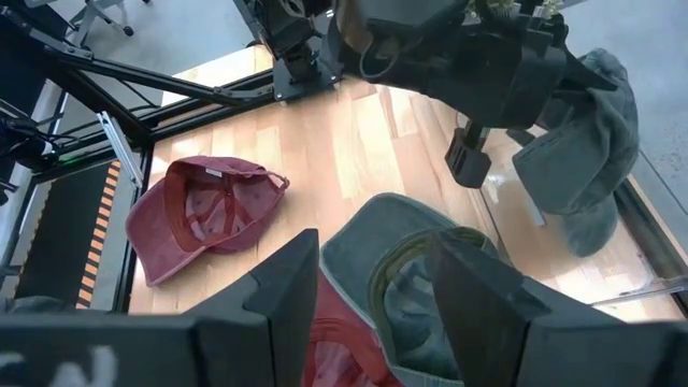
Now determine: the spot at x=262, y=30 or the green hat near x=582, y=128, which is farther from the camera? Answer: The spot at x=262, y=30
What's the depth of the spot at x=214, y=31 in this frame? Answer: 91.5 inches
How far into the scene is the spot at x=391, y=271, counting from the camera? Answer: 18.1 inches
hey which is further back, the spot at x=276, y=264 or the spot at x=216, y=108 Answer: The spot at x=216, y=108
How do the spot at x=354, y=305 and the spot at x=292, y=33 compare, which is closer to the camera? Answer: The spot at x=354, y=305
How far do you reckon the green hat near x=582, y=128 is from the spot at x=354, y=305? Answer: 12.2 inches
